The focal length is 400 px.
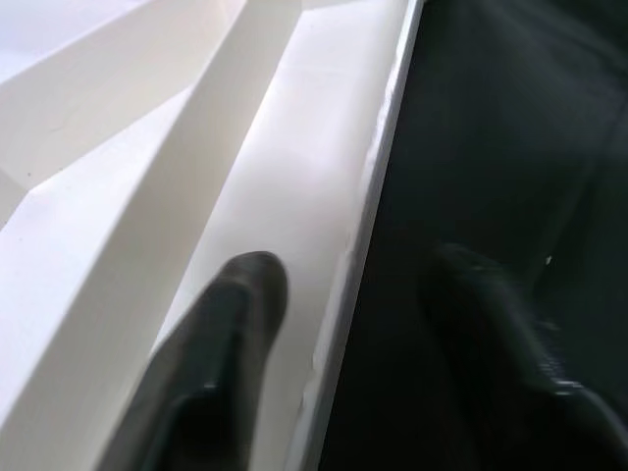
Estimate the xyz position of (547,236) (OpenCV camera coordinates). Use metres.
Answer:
(0.067, 0.002, 0.116)

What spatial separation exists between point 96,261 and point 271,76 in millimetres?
137

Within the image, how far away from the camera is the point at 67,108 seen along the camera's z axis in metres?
0.188

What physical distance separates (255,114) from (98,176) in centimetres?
8.2

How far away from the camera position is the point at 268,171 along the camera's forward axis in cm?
17.5

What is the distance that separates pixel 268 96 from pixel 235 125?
3.2cm

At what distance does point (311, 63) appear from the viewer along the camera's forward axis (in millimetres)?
212

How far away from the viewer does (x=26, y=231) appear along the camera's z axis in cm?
18.0

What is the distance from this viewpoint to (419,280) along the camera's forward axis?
0.100 m

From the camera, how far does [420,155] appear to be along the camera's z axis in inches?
5.38

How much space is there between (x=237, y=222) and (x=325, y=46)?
0.378ft

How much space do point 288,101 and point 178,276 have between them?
102 millimetres

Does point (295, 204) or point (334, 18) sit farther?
point (334, 18)

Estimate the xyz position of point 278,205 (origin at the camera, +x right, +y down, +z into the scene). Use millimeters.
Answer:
(-15, -10, 163)

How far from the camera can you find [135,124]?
20.9 cm

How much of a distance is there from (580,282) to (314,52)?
0.556 ft

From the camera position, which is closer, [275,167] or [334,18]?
[275,167]

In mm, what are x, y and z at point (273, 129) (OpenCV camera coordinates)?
(-20, -48, 189)

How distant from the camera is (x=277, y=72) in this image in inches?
8.39

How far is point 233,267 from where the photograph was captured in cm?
8.3
